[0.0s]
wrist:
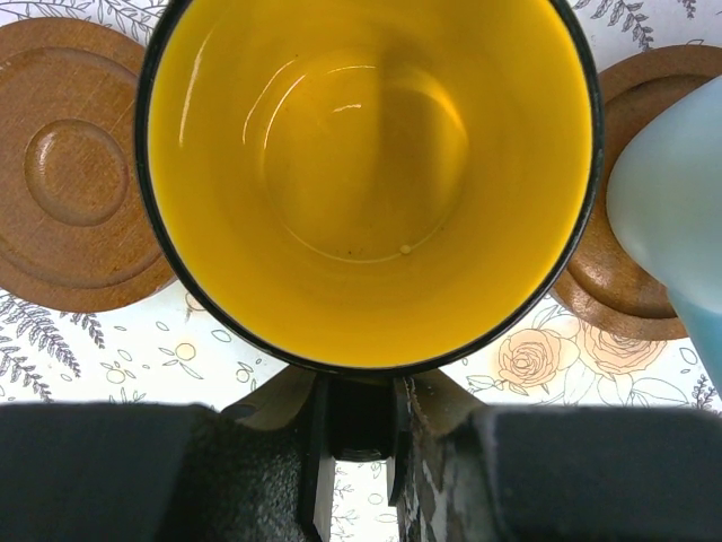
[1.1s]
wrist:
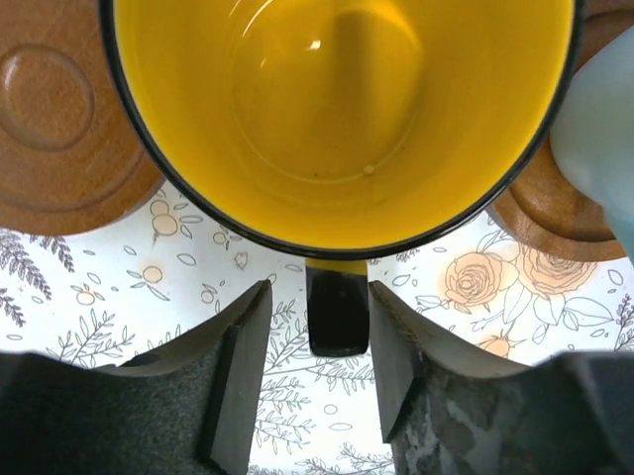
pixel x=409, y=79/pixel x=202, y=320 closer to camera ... pixel x=409, y=79
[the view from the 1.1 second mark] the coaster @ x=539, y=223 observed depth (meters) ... 0.16
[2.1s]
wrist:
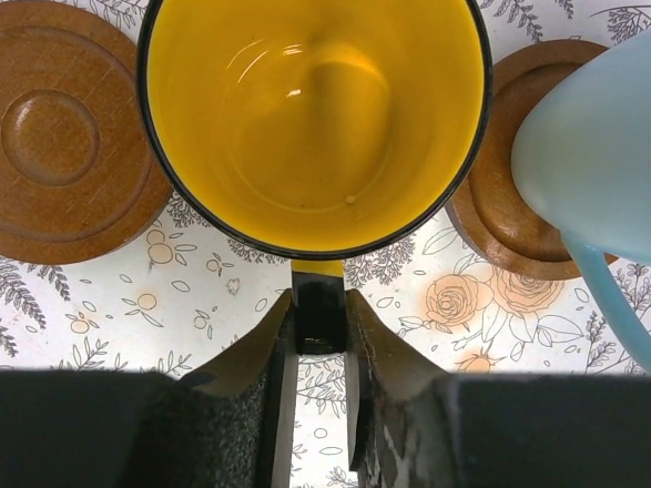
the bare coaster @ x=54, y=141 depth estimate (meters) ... 0.19
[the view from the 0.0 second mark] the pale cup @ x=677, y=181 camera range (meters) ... 0.12
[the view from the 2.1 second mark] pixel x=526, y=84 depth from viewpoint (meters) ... 0.19
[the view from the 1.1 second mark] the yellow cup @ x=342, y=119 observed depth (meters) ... 0.15
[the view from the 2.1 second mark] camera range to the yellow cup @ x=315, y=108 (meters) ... 0.17
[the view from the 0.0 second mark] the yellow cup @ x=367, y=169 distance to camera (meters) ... 0.15
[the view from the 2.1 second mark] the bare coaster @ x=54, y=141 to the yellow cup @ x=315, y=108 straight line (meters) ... 0.12
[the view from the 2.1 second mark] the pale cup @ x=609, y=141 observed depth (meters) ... 0.13
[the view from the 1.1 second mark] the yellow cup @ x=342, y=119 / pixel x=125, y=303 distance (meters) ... 0.13
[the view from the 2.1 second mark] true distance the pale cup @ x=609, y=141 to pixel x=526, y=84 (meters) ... 0.08
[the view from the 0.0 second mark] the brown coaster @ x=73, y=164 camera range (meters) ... 0.17
